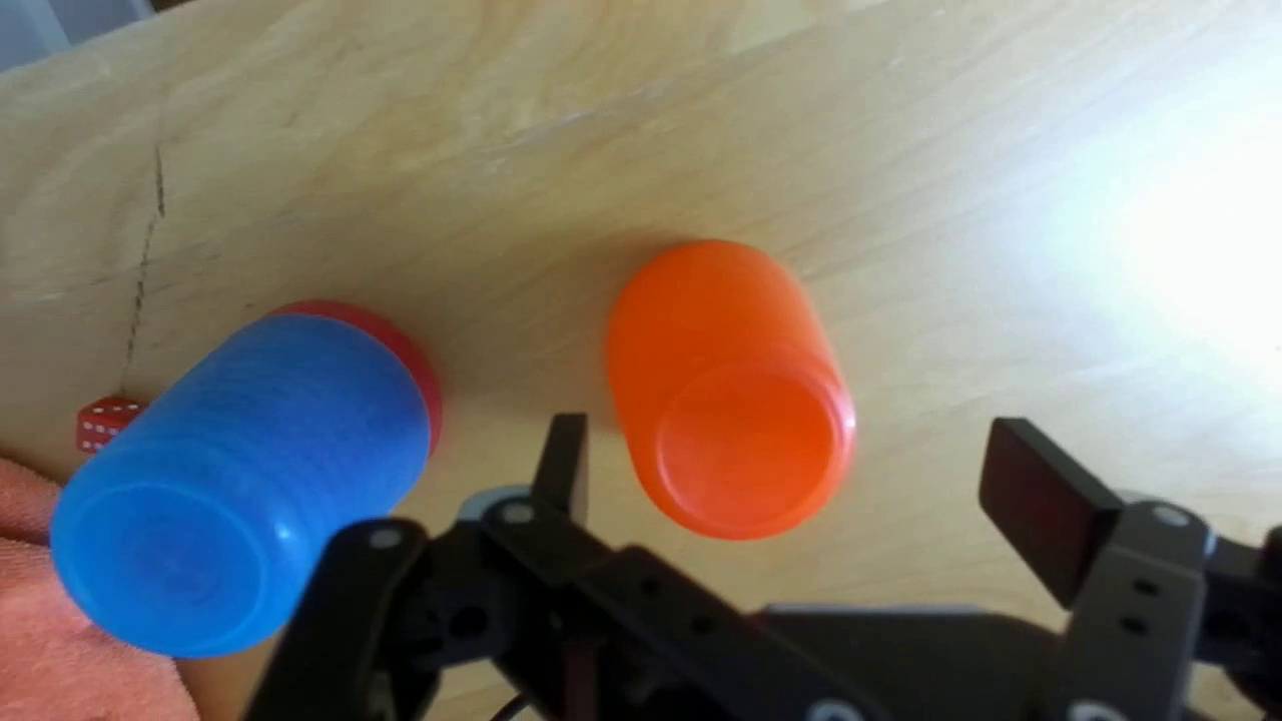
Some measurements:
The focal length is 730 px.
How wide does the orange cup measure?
The orange cup: about 55 mm.
